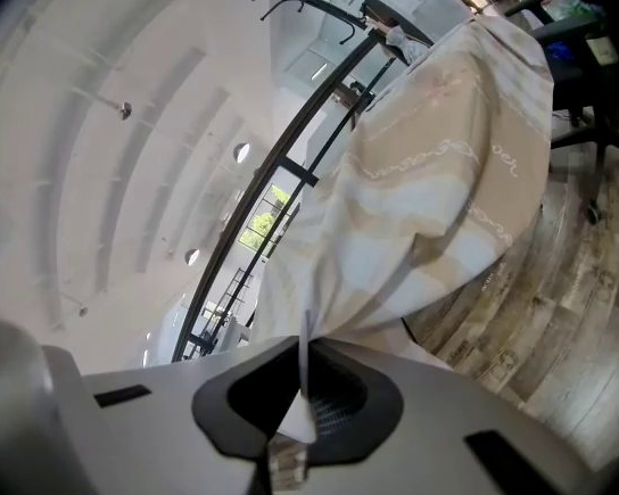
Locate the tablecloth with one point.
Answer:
[435,204]

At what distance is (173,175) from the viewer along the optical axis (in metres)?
3.36

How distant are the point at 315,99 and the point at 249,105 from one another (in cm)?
420.2

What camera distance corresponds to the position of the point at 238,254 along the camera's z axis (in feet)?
22.23

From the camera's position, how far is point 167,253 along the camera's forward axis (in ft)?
14.31

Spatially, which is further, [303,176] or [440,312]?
[303,176]

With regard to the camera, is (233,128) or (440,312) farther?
(233,128)

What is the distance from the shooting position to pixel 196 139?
11.078 ft

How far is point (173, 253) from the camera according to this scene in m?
4.59

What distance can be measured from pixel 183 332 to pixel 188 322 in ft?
0.39

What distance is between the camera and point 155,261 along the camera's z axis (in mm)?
3968

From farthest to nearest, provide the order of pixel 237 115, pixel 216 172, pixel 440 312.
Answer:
pixel 216 172 > pixel 237 115 > pixel 440 312

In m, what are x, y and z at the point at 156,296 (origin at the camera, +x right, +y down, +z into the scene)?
(-4.252, 1.335, 3.690)

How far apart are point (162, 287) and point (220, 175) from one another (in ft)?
13.04

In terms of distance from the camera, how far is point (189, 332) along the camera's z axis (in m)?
0.99

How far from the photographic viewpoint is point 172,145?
2.81m

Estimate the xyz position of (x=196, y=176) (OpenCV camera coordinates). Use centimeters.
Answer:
(-320.0, -204.7, 417.8)

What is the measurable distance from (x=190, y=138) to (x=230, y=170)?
6.960 ft
